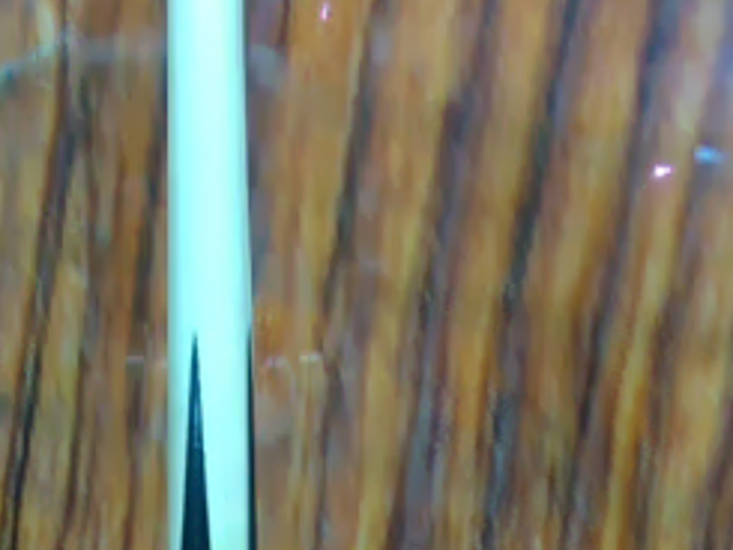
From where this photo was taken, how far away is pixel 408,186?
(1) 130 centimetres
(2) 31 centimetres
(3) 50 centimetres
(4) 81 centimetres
(2)
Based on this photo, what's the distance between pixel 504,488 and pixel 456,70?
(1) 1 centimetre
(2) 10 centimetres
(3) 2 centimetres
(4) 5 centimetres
(2)
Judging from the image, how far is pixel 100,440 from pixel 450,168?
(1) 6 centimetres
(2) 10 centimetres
(2)
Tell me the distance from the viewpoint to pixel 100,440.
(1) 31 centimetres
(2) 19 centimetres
(1)
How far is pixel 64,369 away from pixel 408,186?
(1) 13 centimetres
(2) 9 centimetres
(2)
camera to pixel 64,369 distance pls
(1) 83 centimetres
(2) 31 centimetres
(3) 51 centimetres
(2)
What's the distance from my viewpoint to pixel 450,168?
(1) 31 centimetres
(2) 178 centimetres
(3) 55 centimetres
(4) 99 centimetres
(1)
